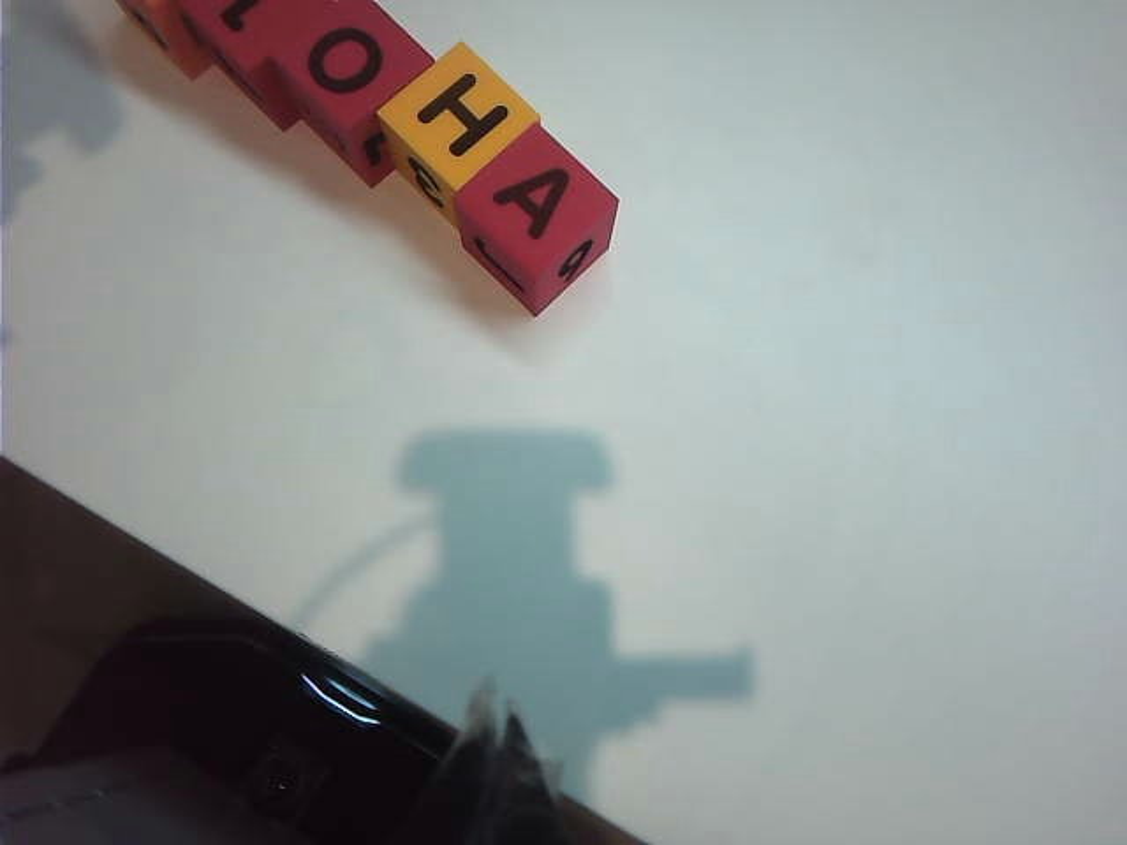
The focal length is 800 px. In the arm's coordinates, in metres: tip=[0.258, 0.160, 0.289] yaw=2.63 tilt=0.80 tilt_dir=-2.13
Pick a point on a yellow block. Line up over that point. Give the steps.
Yellow block: pixel (448, 124)
Going straight down, the gripper lands at: (528, 652)
Gap right in the picture ≈ -0.042 m
Gap up in the picture ≈ 0.217 m
Picture right, in the arm's axes = (cos(yaw), sin(yaw)) = (cos(2.63), sin(2.63)) = (-0.872, 0.490)
Picture up, in the arm's axes = (-sin(yaw), cos(yaw)) = (-0.490, -0.872)
Move = gap right × picture right + gap up × picture up = -0.042 × (-0.872, 0.490) + 0.217 × (-0.490, -0.872) = (-0.070, -0.210) m
New position = tip + move = (0.258, 0.160) + (-0.070, -0.210) = (0.188, -0.050) m
Distance to move = √((-0.070)² + (-0.210)²) = 0.221 m
Already lined up (within 0.02 m)? 0.221 ≥ 0.02, so no
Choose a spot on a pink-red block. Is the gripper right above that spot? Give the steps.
Pink-red block: pixel (534, 212)
Going straight down, the gripper lands at: (528, 652)
Gap right in the picture ≈ -0.004 m
Gap up in the picture ≈ 0.179 m
Picture right, in the arm's axes = (cos(yaw), sin(yaw)) = (cos(2.63), sin(2.63)) = (-0.872, 0.490)
Picture up, in the arm's axes = (-sin(yaw), cos(yaw)) = (-0.490, -0.872)
Move = gap right × picture right + gap up × picture up = -0.004 × (-0.872, 0.490) + 0.179 × (-0.490, -0.872) = (-0.084, -0.158) m
New position = tip + move = (0.258, 0.160) + (-0.084, -0.158) = (0.174, 0.002) m
Distance to move = √((-0.084)² + (-0.158)²) = 0.179 m
Lined up (within 0.02 m)? 0.179 ≥ 0.02, so no
